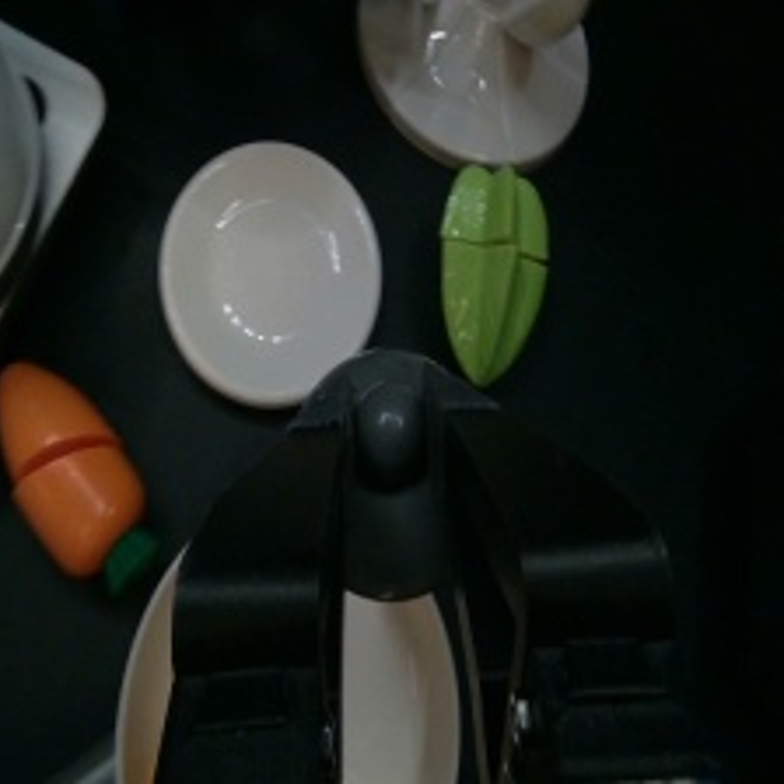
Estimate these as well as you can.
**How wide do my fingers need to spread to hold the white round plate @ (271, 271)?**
I'd say 9.8 centimetres.

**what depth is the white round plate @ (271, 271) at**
25.6 centimetres, roughly.

